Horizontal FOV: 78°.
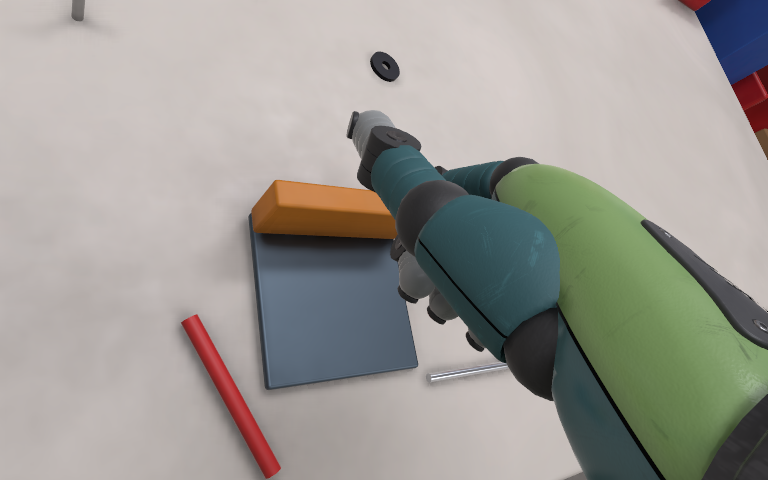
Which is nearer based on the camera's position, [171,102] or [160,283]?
[160,283]

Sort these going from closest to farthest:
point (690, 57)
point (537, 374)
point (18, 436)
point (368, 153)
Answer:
point (537, 374)
point (368, 153)
point (18, 436)
point (690, 57)

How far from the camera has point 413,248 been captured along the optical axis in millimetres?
125

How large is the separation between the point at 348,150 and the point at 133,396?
0.286 metres

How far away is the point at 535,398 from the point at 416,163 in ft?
1.408

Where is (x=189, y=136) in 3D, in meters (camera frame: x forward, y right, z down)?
(0.386, -0.158, -0.084)

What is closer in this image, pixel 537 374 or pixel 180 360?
pixel 537 374

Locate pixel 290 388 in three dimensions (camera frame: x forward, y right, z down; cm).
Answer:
(35.6, -7.0, 11.1)

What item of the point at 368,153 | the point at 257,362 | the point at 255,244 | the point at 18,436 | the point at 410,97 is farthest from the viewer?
the point at 410,97

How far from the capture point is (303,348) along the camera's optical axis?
365 millimetres

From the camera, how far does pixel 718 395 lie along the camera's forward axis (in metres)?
0.067

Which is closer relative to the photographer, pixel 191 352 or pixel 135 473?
pixel 135 473

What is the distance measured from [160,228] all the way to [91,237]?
4.4 centimetres

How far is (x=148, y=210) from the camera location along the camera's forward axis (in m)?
0.347

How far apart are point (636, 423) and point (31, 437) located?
12.47 inches

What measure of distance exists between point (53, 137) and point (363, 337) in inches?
10.63

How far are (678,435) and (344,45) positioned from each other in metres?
0.532

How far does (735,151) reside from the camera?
3.929 ft

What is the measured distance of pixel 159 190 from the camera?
0.357 metres

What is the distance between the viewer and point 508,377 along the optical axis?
1.585ft

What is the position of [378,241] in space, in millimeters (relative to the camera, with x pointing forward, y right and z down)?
(444, -5, 1)

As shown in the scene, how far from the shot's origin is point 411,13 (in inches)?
24.69

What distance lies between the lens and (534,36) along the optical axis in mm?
805
